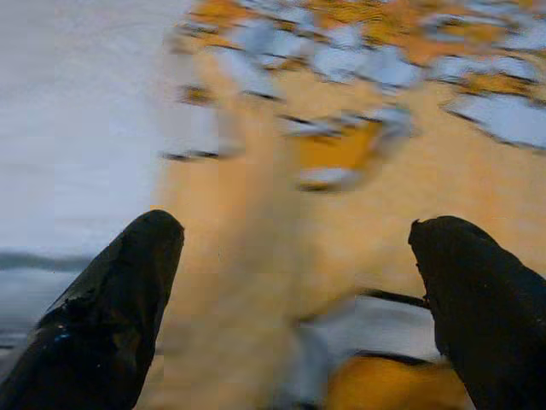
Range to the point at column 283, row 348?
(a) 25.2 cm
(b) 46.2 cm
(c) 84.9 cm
a

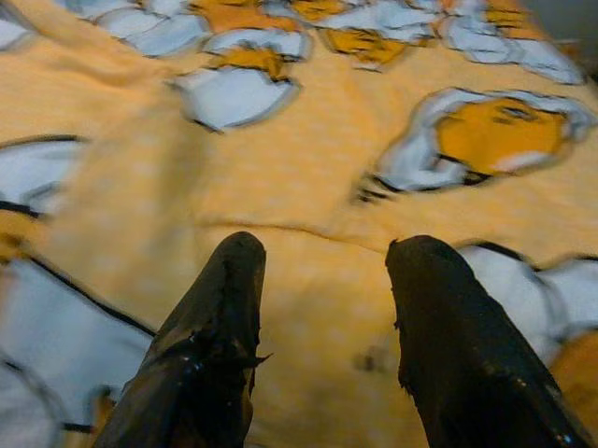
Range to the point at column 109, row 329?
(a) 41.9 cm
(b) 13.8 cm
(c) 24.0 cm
c

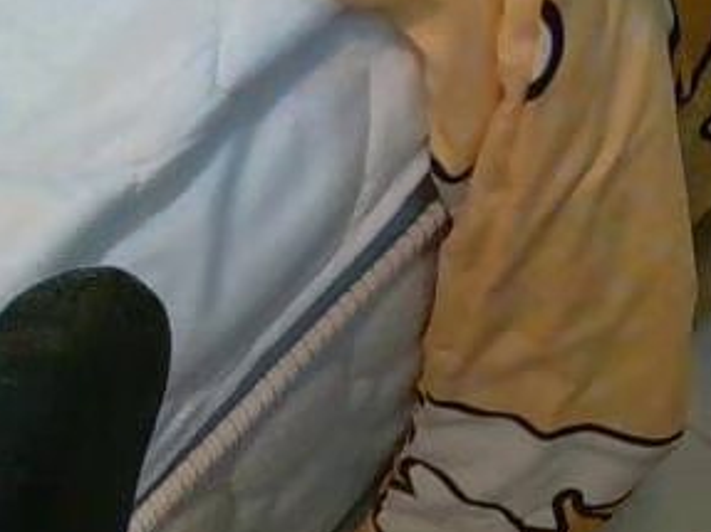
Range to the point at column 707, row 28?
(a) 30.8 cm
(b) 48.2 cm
b

